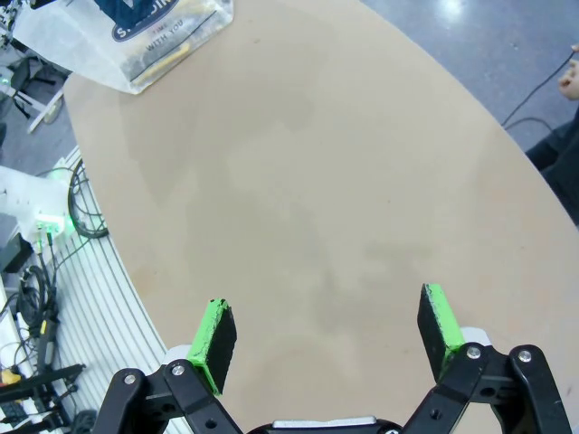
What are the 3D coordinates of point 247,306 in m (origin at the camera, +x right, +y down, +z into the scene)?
(-0.063, 0.111, 0.426)

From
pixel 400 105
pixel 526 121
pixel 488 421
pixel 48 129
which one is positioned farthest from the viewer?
pixel 48 129

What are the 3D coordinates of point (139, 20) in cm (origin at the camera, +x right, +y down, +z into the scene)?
(-26.4, -34.6, 44.4)

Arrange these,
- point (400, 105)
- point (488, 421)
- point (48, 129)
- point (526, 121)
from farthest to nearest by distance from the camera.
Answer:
point (48, 129) > point (526, 121) > point (400, 105) > point (488, 421)

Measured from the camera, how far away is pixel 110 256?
20.46 inches

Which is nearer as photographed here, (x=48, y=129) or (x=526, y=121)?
(x=526, y=121)

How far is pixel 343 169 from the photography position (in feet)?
1.474

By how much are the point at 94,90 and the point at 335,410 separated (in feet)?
2.502

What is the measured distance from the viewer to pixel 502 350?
0.350 metres

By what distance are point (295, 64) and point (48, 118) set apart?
7.202 feet

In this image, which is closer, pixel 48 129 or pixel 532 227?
pixel 532 227

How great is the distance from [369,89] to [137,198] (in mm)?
410

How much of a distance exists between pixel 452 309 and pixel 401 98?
0.316 m

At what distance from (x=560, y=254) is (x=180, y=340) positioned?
56.2 cm

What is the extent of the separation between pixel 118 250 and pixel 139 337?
14.6 cm

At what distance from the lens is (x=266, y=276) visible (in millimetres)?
432

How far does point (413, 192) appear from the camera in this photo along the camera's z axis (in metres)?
0.424

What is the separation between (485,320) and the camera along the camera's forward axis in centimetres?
36.6

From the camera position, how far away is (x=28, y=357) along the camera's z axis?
502mm

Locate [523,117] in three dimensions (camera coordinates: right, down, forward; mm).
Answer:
(993, -454, 1134)

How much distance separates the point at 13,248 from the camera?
1.830 ft

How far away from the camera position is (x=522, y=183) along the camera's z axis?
1.305 feet
